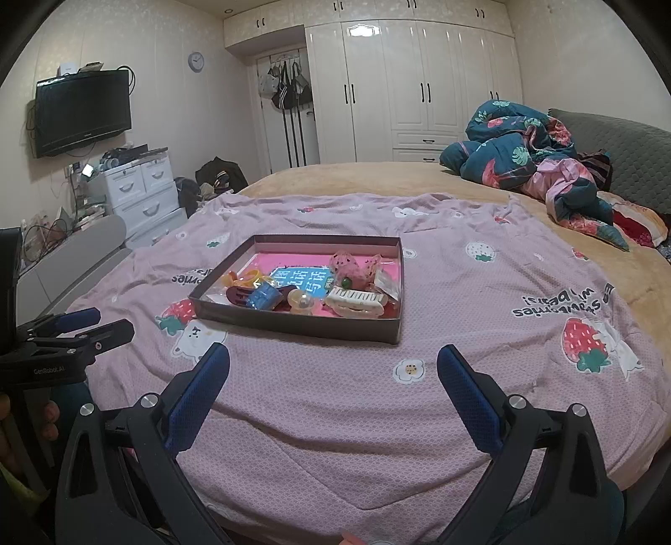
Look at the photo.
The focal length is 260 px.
I want the one farther from the camera, the pink strawberry-print quilt at pixel (335, 411) or the crumpled teal floral duvet at pixel (520, 146).

It would be the crumpled teal floral duvet.

I want the one farther from the camera, the blue square box at pixel (263, 296) or point (263, 156).

It would be point (263, 156).

I want the one farther from the camera, the shallow dark box at pixel (301, 325) or point (358, 157).

It would be point (358, 157).

